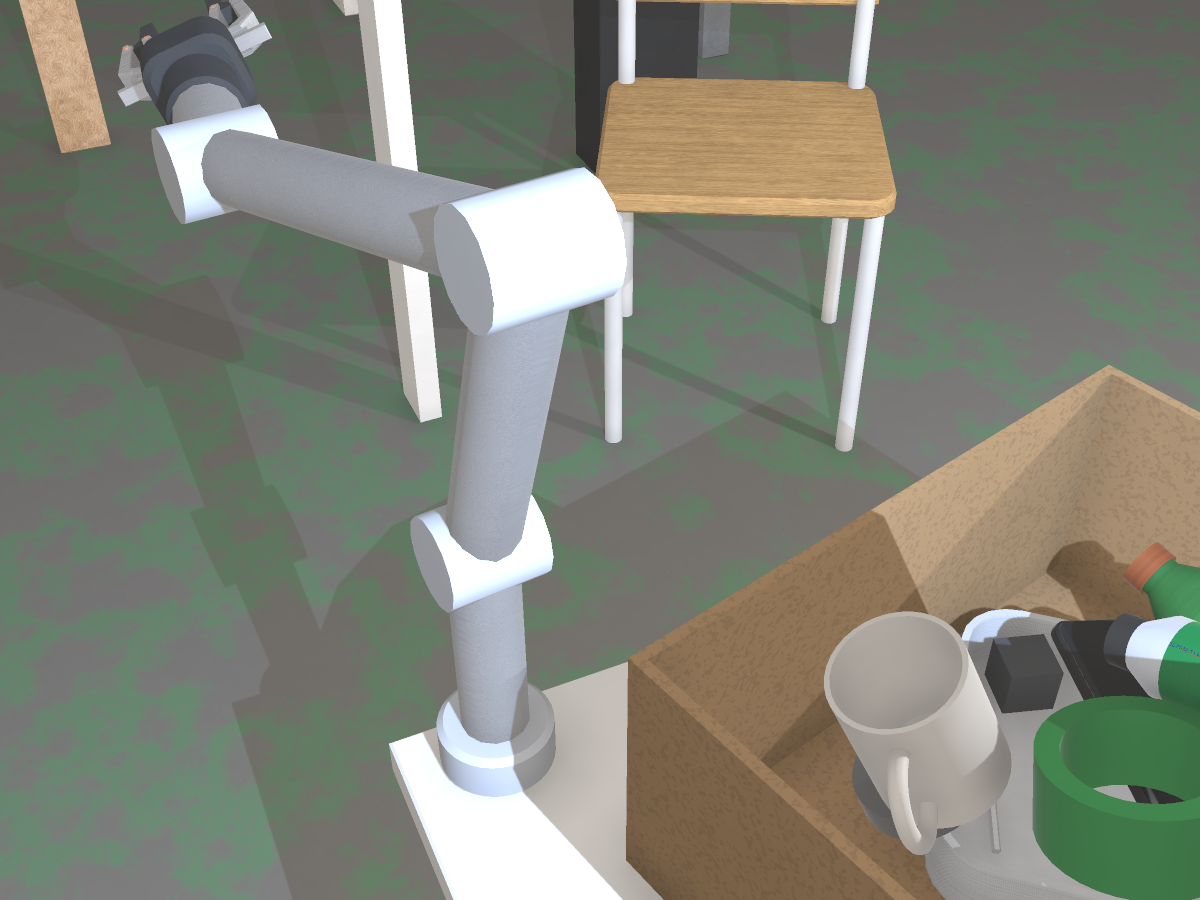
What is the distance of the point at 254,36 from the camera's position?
2.911 feet

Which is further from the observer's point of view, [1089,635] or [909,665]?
[1089,635]

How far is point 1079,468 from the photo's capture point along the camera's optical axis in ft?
2.975

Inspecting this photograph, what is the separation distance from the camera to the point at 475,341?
576 mm

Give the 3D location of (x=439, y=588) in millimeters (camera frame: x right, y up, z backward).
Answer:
(-85, -74, -725)

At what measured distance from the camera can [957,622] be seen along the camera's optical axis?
35.59 inches

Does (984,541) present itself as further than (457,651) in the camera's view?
Yes

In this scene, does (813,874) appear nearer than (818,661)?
Yes

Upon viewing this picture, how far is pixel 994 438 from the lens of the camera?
81.3cm

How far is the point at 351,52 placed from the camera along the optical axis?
138.96 inches

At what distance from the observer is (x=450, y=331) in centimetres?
251.5

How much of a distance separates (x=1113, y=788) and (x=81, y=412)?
6.385 ft

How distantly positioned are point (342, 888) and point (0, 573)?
0.794m

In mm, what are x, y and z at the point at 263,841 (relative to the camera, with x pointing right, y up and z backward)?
(-408, -475, -1652)

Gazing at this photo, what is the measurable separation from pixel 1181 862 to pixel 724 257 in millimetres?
2160

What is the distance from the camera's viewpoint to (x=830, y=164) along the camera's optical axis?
2032 mm

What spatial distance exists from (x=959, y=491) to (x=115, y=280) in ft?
7.268
